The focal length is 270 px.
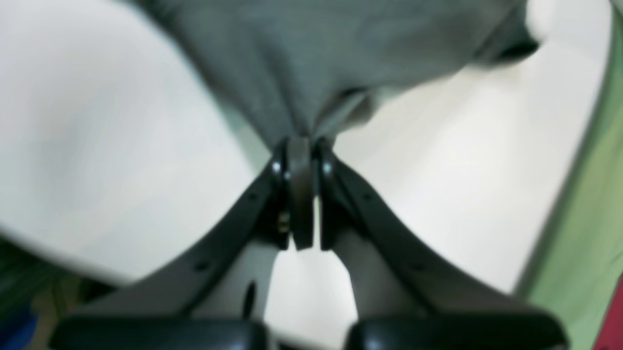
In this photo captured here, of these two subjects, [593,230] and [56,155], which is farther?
[593,230]

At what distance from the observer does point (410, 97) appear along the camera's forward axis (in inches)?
8.47

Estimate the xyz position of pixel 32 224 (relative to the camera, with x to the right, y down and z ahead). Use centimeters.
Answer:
(-16.7, 2.9, 15.7)

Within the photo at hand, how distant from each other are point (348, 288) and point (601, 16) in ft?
1.246

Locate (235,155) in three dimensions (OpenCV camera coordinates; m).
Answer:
(-0.052, -0.013, 0.182)

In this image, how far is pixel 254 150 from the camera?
18.5cm

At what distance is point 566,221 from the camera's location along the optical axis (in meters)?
0.266

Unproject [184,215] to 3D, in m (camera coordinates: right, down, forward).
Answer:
(-0.084, 0.026, 0.175)

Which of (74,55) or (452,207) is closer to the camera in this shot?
(74,55)

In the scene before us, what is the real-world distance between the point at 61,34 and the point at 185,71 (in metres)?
0.068

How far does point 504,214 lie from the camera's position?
0.815ft

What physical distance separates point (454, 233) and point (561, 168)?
0.465 ft

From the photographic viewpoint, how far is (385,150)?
0.695ft

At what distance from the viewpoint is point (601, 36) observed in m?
0.272

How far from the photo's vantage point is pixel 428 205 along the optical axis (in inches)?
8.88

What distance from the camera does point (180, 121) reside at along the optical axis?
171 millimetres

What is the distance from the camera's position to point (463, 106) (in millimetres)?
230

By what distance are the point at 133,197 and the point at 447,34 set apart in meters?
0.268

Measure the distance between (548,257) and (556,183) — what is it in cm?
7.5

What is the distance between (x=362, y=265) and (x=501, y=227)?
23.9cm

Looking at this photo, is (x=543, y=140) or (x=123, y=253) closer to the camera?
(x=123, y=253)
